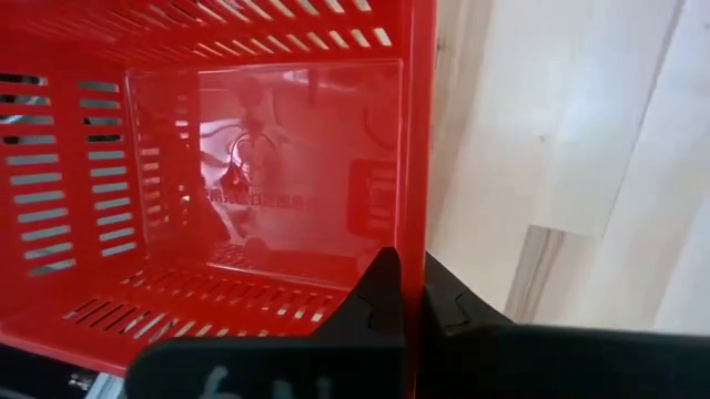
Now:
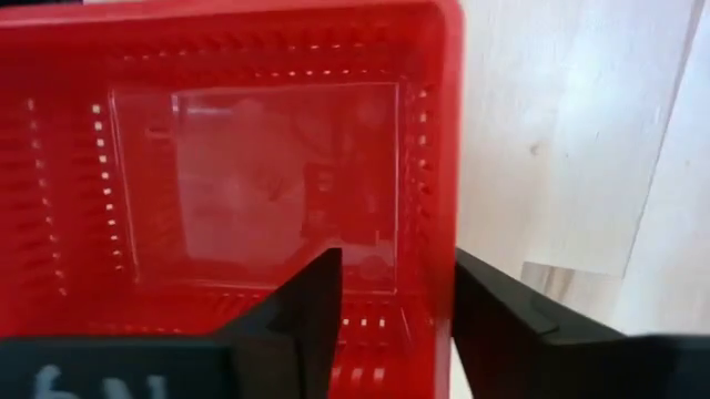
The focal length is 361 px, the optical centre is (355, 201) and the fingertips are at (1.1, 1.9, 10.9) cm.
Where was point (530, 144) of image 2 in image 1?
[540, 135]
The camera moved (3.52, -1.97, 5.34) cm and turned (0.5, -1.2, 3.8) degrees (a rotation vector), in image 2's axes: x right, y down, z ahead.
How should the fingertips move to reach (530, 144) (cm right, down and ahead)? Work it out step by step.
In image 1: (540, 135)
Lens distortion: small
Corrected for the turn = (540, 135) rotated by (-0.5, 1.2, -3.8) degrees = (545, 125)
Shift in y = 125 - 144 = -19 px
Pixels from centre = 125 - 201 = -76 px
Depth = (focal length * move down - pixels from centre * move ahead) / shift = (361 * (-1.97) - (-76) * 5.34) / (-19) = (-711.17 - (-405.84)) / (-19) = -305.33 / (-19) = 16.1 cm
Right of the camera = (x - centre x) * depth / focal length = (530 - 355) * 16.1 / 361 = 7.8 cm
Down from the camera = (y - centre y) * depth / focal length = (144 - 201) * 16.1 / 361 = -2.5 cm
From the fingertips = (right, down, depth) - fingertips = (7.8, -2.5, 16.1) - (1.1, 1.9, 10.9) = (6.7, -4.4, 5.2) cm
Is that point where the fingertips would close? no
